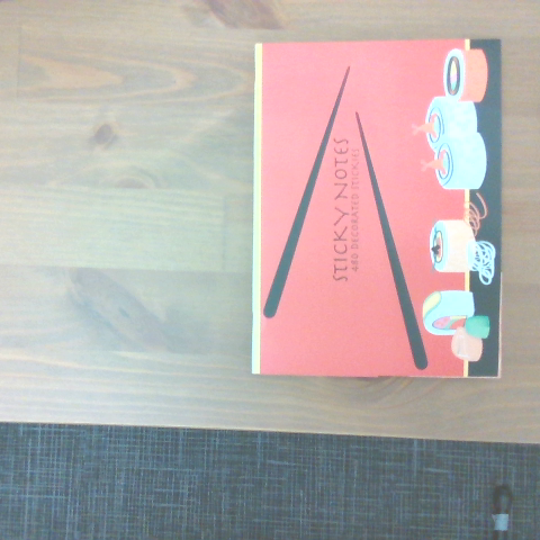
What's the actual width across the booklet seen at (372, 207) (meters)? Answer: 0.128m.
